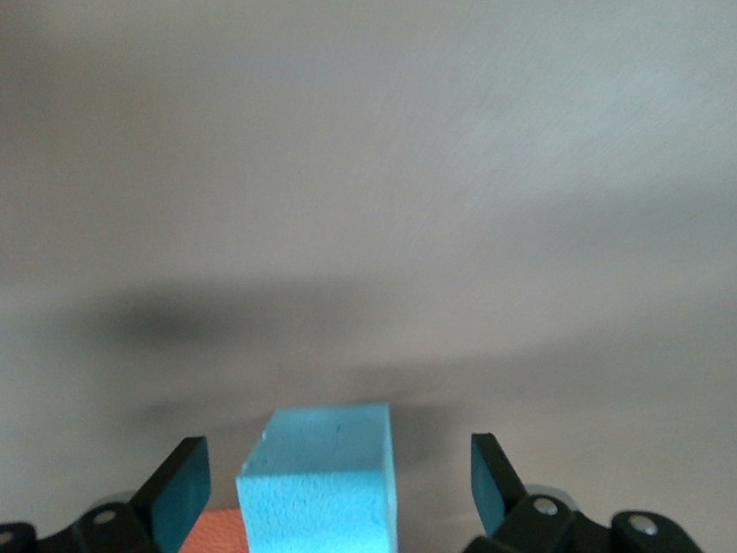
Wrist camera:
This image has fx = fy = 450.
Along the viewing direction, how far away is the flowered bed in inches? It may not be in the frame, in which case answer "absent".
absent
How far from the cyan block at (320, 485) is the surface at (183, 164) in inches? It may not be in the frame, in which case answer "absent".
6.3 inches
